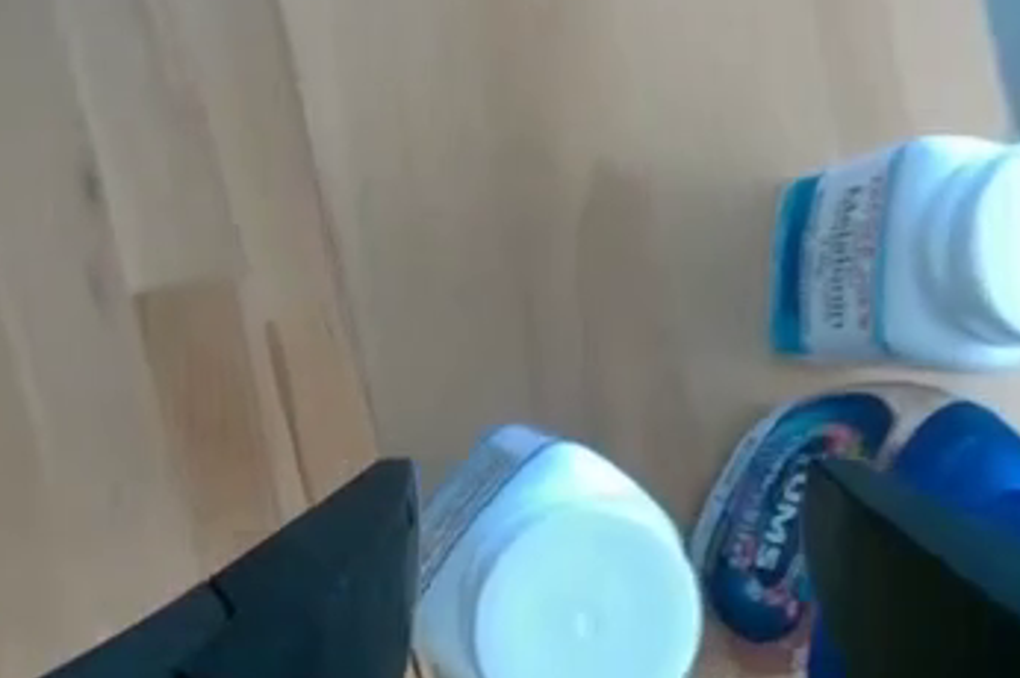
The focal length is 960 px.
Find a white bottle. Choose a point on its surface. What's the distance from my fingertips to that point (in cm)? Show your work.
Where the fingertips would meet: pixel (625, 495), depth ≈ 10.9 cm
White bottle: pixel (959, 246), depth ≈ 17.8 cm
Ahead = object depth − fingertip depth = 17.8 − 10.9 = 6.9 cm
Right of the fingertips ≈ 6.9 cm
Down from the fingertips ≈ -3.5 cm
Distance = √(ahead² + right² + down²) = √(6.9² + 6.9² + (-3.5)²) = 10.4 cm
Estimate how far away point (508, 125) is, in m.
0.240
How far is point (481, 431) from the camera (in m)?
0.236
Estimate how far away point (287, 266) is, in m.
0.376
